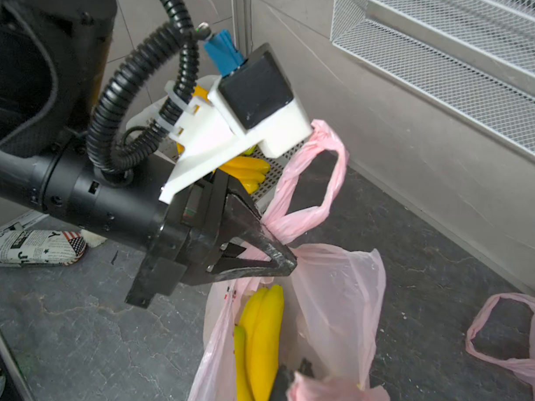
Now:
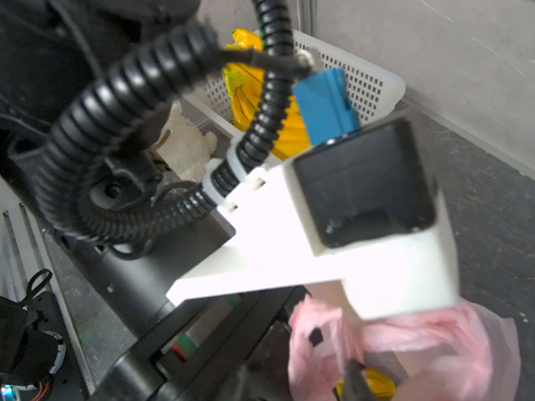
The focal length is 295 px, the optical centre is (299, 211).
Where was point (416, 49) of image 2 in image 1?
[331, 108]
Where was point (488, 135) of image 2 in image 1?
[384, 178]
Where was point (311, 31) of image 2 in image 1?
hidden
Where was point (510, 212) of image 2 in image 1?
[398, 238]
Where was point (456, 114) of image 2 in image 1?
[362, 160]
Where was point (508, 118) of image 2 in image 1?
[396, 167]
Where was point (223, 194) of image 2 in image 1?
moved
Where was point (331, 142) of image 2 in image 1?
moved
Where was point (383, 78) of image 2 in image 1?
hidden
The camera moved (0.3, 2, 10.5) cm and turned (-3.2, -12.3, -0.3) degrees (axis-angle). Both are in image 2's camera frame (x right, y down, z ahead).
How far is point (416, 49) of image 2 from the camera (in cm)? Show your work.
Same point in image 1: (331, 108)
Lens distortion: small, but non-square pixels can throw off triangulation
Depth by eye ≈ 57.3 cm
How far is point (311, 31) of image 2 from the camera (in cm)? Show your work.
Same point in image 1: hidden, so can't triangulate
Depth by eye ≈ 76.0 cm
